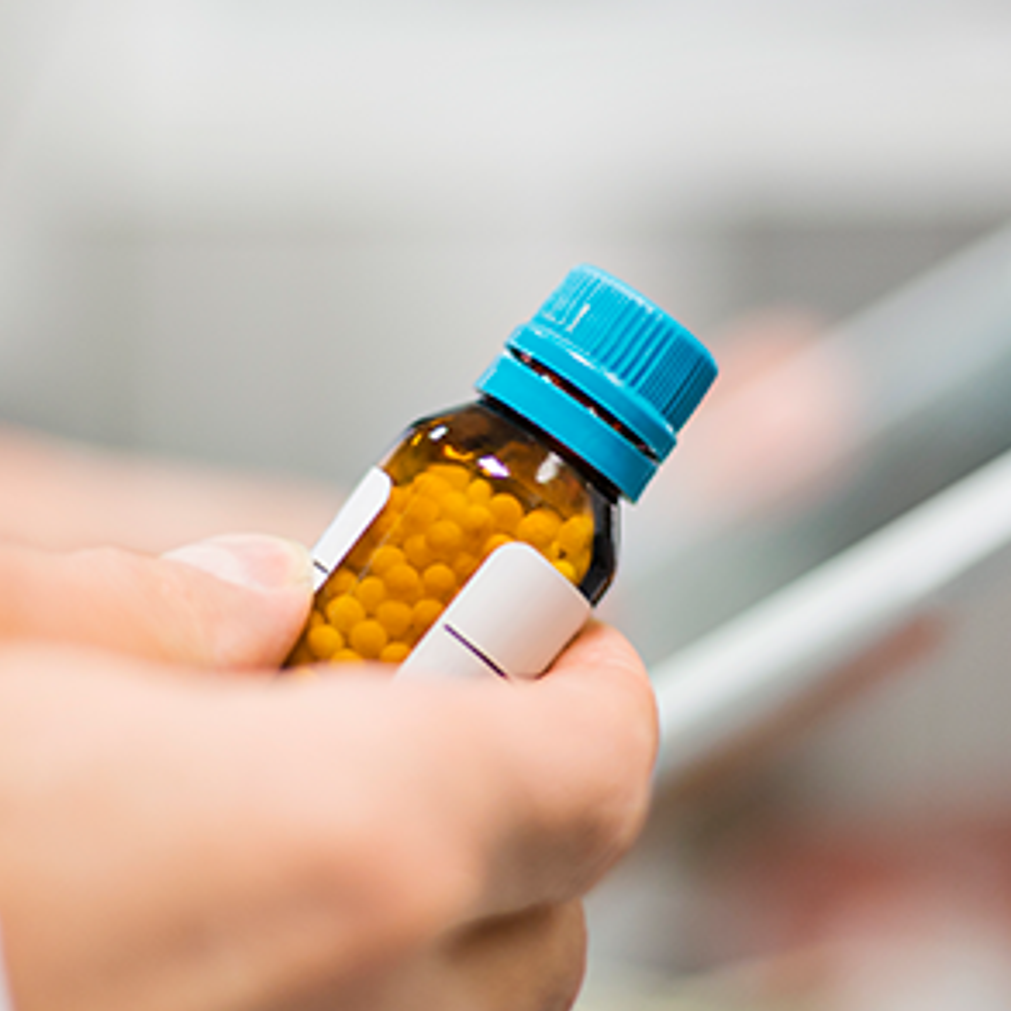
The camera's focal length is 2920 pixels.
Of the amber pill bottle located at (508,495) and the tablet screen, the camera is closer to the amber pill bottle.
The point at (595,439) sits 38 centimeters from the camera.
The camera sees the tablet computer at a depth of 57 centimeters.
From the viewpoint of this photo, the blue bottle cap is 38 centimeters away.
The amber pill bottle located at (508,495) and the tablet computer located at (947,446) are 21 centimeters apart.
Looking through the camera, the point at (322,733) is about 36 centimeters away.
From the viewpoint of this photo, the point at (657,398) is 38 centimeters away.
